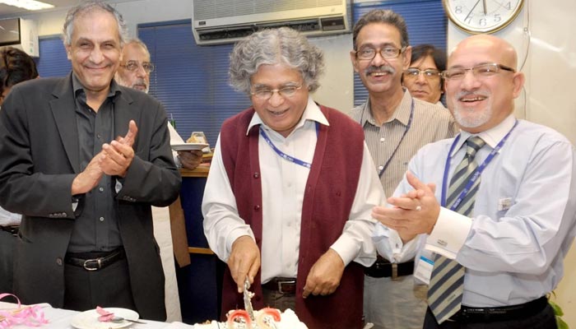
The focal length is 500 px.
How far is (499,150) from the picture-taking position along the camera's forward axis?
1.53 m

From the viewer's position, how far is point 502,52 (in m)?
1.58

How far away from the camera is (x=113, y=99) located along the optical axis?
6.65ft

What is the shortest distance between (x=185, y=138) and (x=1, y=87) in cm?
354

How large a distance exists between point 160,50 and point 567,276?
4.99 meters

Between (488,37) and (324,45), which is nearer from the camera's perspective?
(488,37)

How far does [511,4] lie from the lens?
12.9 feet

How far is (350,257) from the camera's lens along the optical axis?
1.75 m

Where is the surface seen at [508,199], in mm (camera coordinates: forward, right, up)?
(1458, 639, -101)

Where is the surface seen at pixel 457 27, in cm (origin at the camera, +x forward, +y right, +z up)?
(404, 136, 110)

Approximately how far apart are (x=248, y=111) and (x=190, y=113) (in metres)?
4.46

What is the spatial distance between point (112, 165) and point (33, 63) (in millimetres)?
1633

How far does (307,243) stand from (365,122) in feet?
2.45

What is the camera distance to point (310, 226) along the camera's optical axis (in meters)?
1.76

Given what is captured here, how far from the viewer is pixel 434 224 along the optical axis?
4.56 feet

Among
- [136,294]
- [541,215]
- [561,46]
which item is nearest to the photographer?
[541,215]

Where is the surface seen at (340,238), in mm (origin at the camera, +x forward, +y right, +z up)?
(1769, 183, -258)

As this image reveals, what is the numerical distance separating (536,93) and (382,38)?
8.05 feet

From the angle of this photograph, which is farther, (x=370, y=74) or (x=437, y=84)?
(x=437, y=84)

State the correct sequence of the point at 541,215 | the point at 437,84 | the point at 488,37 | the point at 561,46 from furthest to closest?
the point at 561,46 → the point at 437,84 → the point at 488,37 → the point at 541,215

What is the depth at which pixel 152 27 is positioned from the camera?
20.5ft

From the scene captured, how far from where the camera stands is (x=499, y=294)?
4.75 ft
